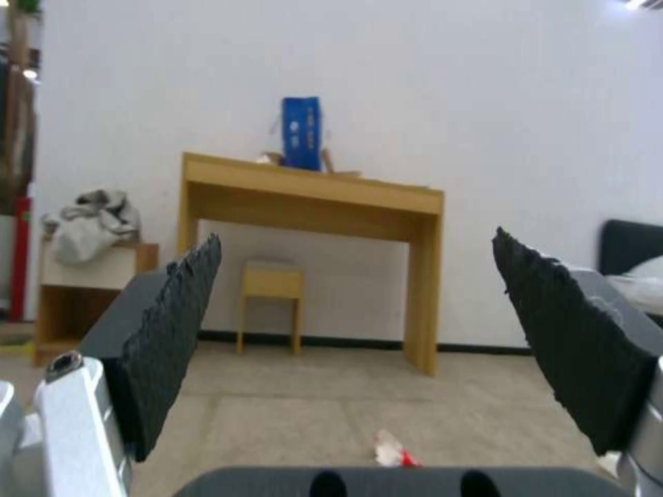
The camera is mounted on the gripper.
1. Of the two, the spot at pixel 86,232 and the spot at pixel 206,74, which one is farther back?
spot at pixel 206,74
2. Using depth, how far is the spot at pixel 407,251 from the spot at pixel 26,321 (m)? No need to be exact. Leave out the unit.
2.3
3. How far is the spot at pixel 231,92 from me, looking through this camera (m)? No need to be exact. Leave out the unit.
2.1
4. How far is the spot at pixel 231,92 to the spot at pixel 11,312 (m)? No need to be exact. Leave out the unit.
1.6
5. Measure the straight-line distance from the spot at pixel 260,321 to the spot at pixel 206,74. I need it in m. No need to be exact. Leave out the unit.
1.2
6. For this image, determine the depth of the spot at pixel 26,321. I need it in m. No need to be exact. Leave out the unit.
1.9
